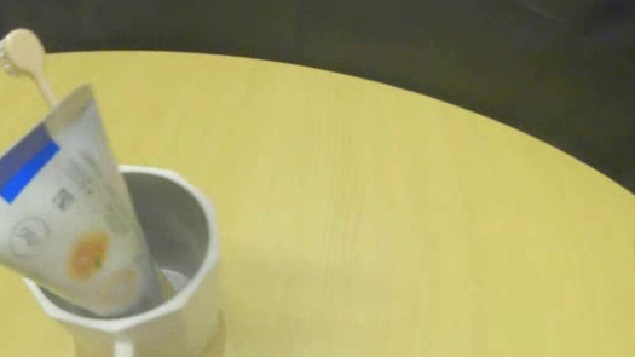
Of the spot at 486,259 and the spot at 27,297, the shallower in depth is the spot at 27,297.
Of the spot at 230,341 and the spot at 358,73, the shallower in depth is the spot at 230,341.
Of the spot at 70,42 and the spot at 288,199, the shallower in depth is the spot at 288,199.
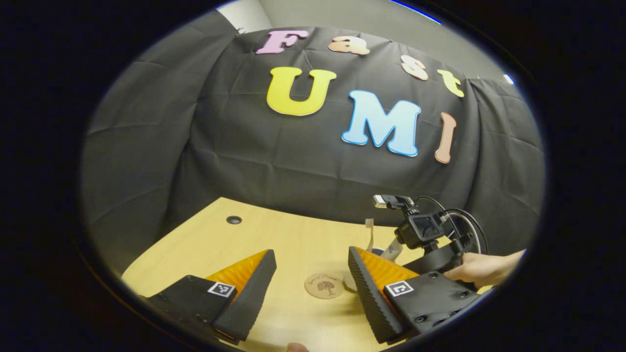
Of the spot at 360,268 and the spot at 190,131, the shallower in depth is the spot at 360,268.
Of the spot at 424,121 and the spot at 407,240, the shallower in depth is the spot at 407,240.
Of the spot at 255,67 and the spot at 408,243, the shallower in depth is the spot at 408,243.
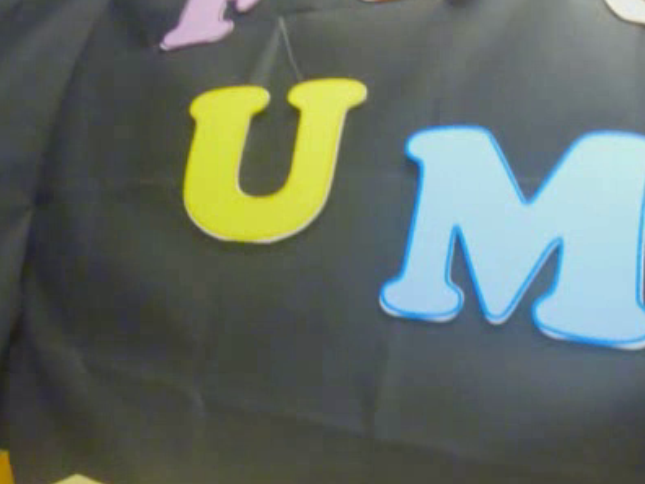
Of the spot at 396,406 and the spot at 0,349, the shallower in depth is the spot at 396,406.
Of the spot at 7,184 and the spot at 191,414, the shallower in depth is the spot at 191,414.
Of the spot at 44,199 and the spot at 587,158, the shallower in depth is the spot at 587,158.
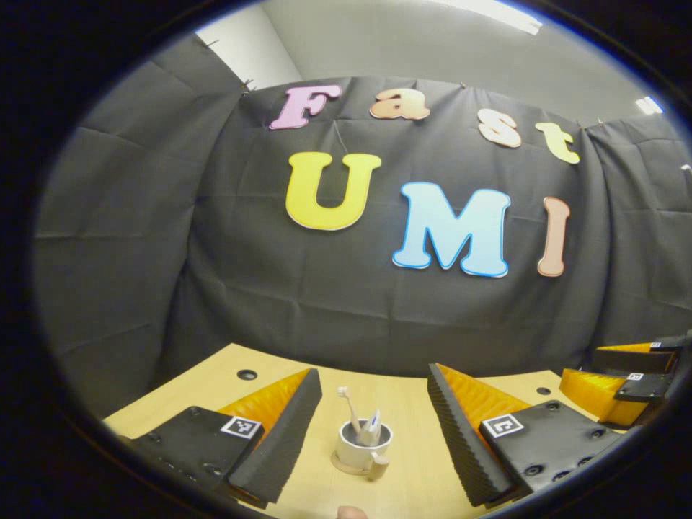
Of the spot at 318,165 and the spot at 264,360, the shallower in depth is the spot at 264,360.
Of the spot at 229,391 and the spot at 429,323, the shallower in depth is the spot at 229,391.
